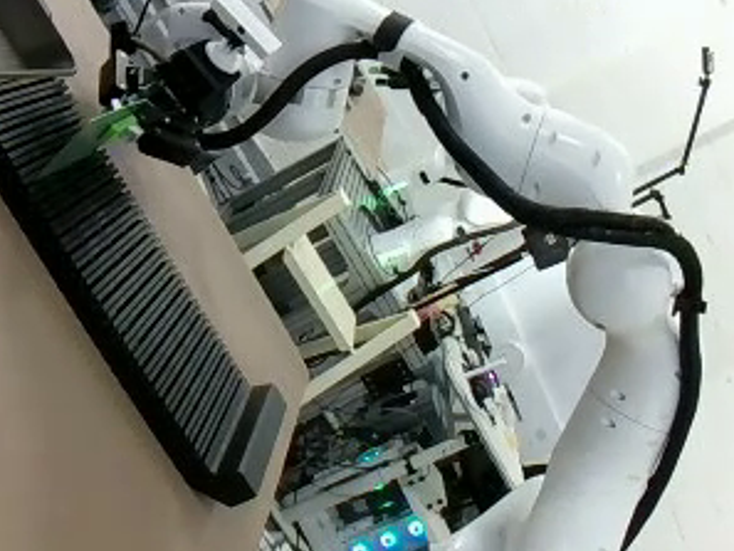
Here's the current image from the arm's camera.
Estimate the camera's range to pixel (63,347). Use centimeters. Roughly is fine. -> Around 64cm
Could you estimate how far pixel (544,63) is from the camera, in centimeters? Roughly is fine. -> Around 427cm
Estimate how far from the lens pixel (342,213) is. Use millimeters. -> Around 2419mm
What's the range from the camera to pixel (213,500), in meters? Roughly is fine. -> Around 0.75m
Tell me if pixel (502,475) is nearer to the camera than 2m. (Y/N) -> N
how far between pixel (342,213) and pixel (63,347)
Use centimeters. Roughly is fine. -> Around 180cm
